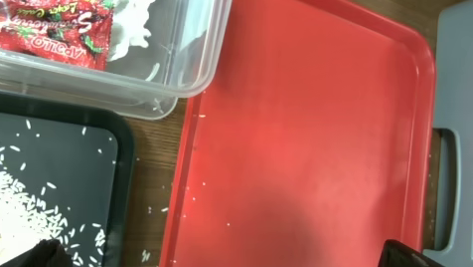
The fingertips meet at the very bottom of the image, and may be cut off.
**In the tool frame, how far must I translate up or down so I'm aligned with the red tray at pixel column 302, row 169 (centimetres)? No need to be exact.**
down 10cm

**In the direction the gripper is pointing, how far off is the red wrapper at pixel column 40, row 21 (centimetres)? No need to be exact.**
16cm

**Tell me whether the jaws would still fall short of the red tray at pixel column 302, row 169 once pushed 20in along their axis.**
no

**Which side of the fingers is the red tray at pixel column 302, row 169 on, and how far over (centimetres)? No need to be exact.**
right 8cm

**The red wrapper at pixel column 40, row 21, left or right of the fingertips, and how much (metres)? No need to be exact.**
left 0.13m

